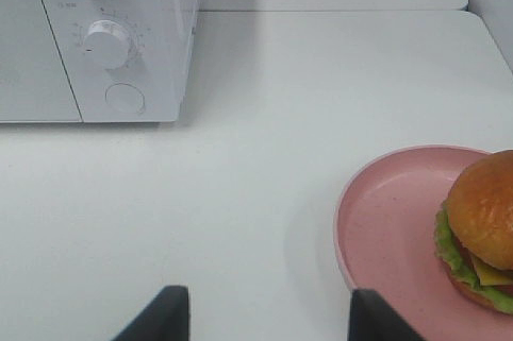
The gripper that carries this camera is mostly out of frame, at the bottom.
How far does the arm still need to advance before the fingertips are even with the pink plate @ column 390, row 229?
0.287 m
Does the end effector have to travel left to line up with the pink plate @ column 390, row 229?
nope
